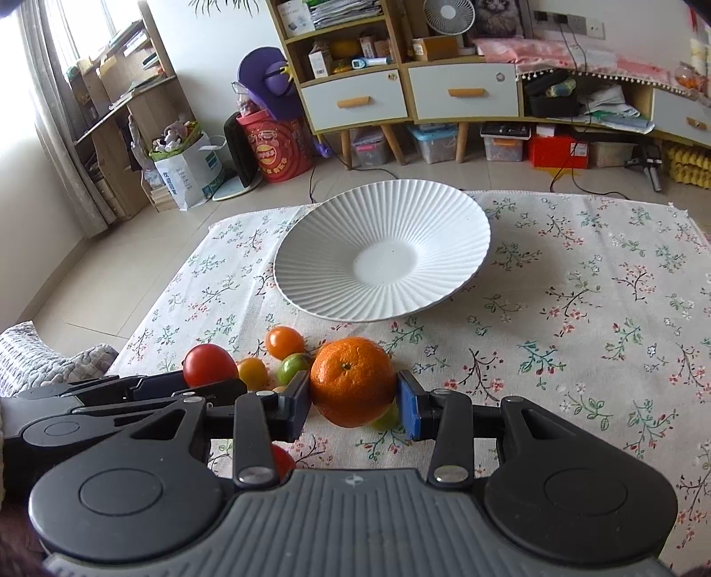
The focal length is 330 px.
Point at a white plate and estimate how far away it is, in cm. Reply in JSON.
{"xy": [383, 251], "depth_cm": 34.2}
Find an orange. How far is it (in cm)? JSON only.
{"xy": [354, 381], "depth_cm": 12.4}
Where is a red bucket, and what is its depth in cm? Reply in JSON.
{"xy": [280, 147], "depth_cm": 125.5}
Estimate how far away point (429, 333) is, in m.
0.263
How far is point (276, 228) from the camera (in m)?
0.443
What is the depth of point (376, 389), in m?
0.125
